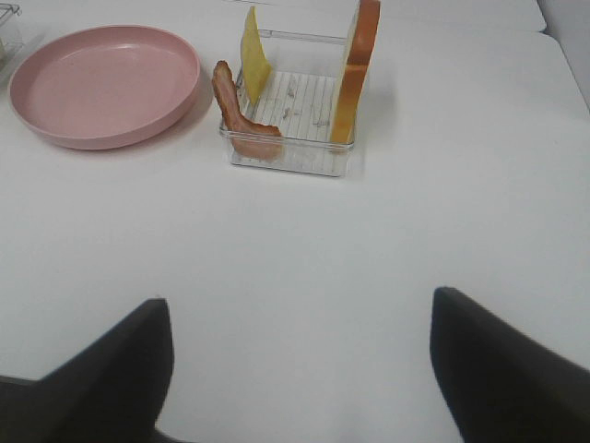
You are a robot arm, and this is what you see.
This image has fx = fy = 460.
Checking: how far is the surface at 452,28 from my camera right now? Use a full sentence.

The range from the camera to the surface at 452,28 is 64.8 cm.

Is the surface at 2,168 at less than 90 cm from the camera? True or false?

True

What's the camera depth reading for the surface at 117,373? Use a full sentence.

The camera depth at the surface at 117,373 is 8.6 cm.

